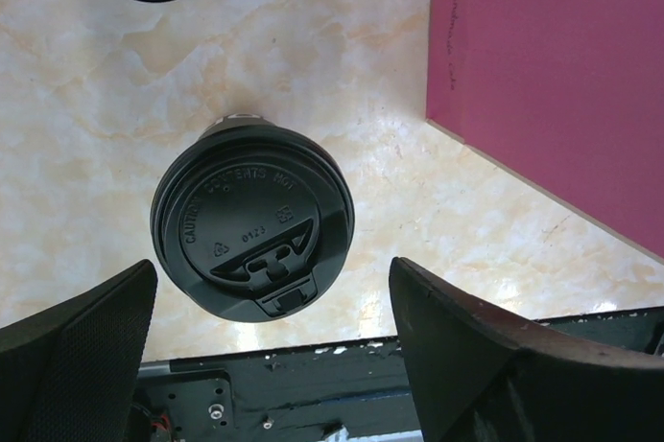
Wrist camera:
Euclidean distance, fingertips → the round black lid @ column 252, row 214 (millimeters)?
25 millimeters
